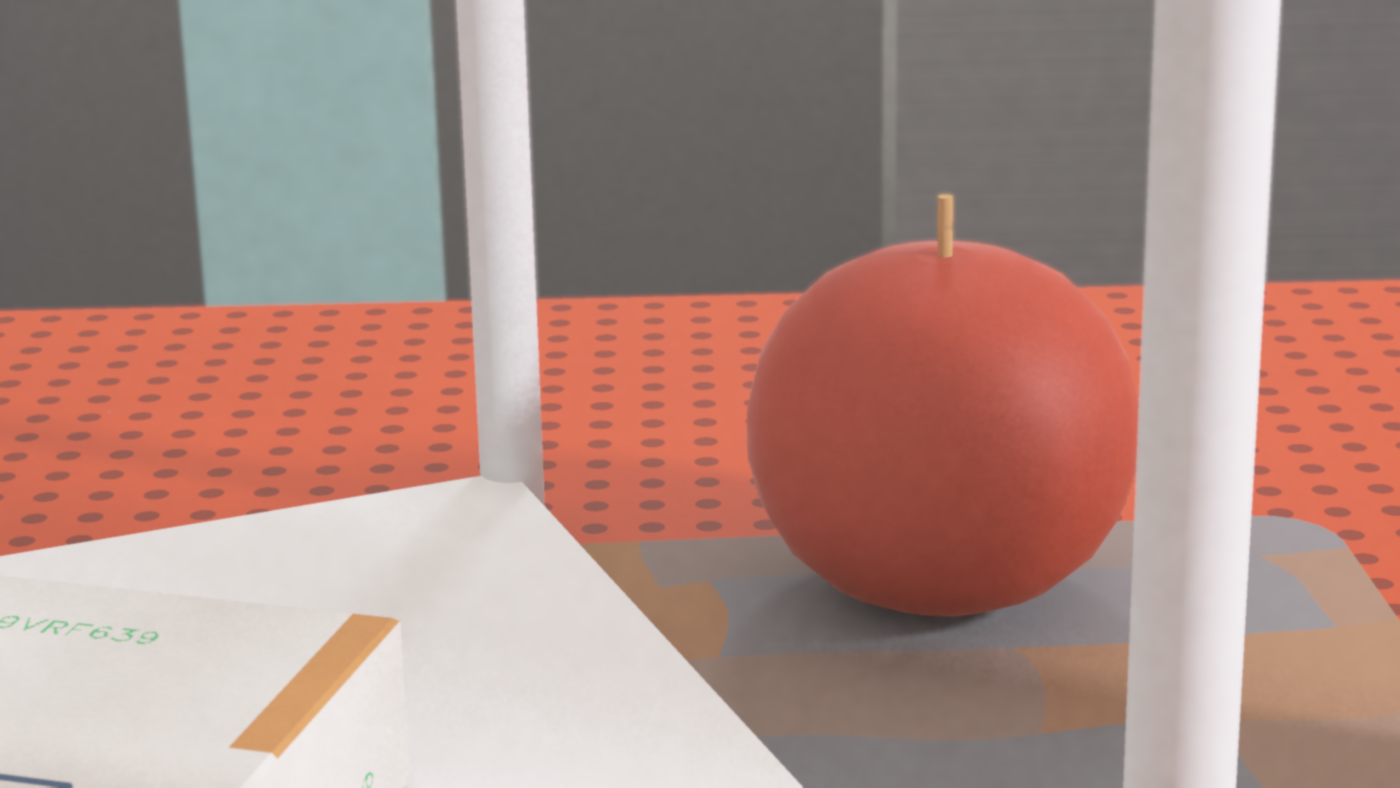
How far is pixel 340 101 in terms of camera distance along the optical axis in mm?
2372

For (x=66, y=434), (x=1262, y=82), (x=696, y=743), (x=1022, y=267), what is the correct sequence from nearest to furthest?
(x=1262, y=82), (x=696, y=743), (x=1022, y=267), (x=66, y=434)

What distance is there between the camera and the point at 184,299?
3.260 m

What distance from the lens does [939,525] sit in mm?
438

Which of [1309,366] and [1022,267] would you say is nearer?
[1022,267]

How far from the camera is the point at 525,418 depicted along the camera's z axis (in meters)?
0.499

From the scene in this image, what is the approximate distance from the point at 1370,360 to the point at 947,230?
168mm

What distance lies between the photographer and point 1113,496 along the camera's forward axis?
45.1 centimetres

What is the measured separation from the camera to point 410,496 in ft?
1.632

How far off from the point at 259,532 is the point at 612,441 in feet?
0.299

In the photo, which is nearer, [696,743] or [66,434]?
[696,743]

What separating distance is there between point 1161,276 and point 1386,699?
19.2 centimetres

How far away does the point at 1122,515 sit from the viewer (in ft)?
1.673

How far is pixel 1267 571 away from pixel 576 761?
14.6 centimetres

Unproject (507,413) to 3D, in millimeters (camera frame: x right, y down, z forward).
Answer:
(-35, 4, 498)

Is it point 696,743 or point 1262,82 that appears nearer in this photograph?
point 1262,82

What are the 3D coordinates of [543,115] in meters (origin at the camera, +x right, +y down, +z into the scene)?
(-0.230, -0.410, 4.028)

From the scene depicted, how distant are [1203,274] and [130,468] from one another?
32.2 cm

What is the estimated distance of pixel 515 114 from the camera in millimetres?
480

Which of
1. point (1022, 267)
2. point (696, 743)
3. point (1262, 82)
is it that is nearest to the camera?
point (1262, 82)

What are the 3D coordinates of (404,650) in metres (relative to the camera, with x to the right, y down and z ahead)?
(-0.047, 0.041, 0.438)

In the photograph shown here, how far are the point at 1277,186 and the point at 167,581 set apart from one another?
269.1 cm

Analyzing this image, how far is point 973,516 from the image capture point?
0.437 metres
